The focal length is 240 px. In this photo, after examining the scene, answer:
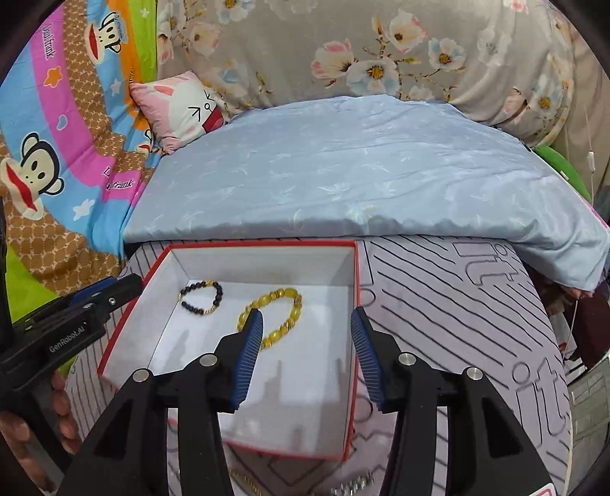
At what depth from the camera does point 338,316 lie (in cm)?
23.9

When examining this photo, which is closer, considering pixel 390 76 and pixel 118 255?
pixel 118 255

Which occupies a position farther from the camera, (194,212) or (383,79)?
(383,79)

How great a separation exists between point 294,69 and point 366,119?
409mm

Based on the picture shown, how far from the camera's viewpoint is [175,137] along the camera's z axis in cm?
69.2

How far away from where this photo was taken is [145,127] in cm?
61.8

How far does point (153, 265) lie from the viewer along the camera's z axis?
0.239 m

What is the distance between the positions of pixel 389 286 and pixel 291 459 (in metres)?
0.202

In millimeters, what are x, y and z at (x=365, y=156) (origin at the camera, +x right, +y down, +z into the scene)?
(121, -204, 440)

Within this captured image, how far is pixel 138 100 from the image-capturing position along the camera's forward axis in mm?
561

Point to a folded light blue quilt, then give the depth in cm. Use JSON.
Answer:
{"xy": [361, 168], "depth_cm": 39.6}

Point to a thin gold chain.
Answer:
(246, 478)

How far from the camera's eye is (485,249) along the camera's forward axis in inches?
10.62

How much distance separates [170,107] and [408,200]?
85.8cm

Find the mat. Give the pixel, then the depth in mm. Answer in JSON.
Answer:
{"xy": [457, 305], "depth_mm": 219}

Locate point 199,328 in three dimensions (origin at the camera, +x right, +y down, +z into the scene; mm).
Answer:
(-124, 83, 245)

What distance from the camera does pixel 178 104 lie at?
2.136 ft

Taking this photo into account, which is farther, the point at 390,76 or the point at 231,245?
the point at 390,76

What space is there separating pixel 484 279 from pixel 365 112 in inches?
28.97

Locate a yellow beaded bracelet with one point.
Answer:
(280, 315)

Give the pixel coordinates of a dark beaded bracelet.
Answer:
(202, 300)

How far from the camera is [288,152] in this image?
1.631ft
